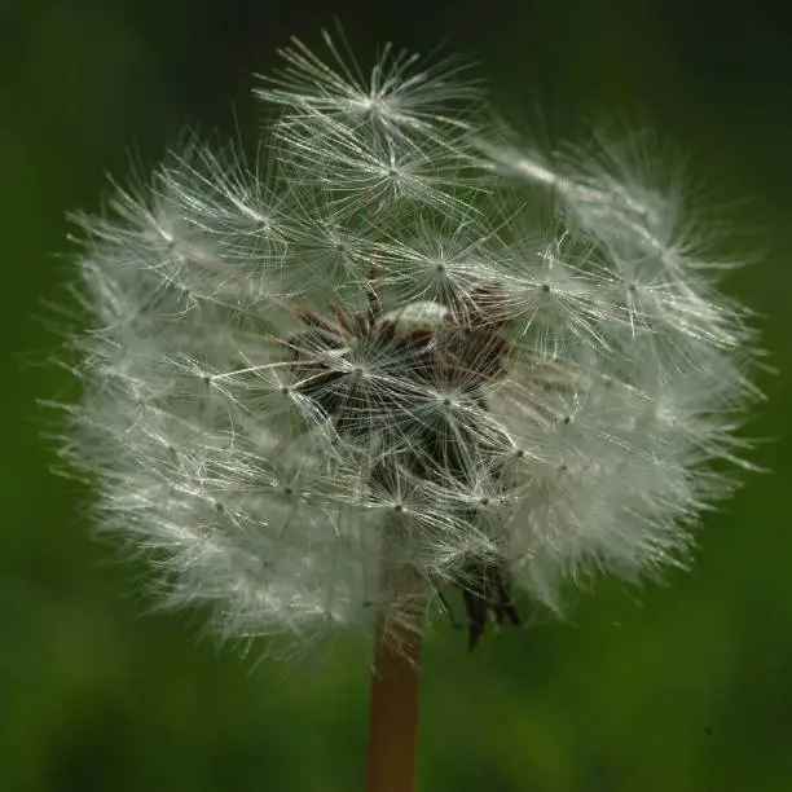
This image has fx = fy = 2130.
Operator: What depth would a depth sensor at the camera report for the sphere of seeds?
(A) 127 mm (B) 240 mm (C) 67 mm
Robot: A
Operator: What depth would a depth sensor at the camera report for the spot at pixel column 348, row 476?
(A) 433 mm (B) 69 mm (C) 235 mm (D) 128 mm
Robot: D
Operator: What depth would a depth sensor at the camera report for the spot at pixel column 185, row 214?
(A) 219 mm (B) 136 mm (C) 85 mm
Robot: B
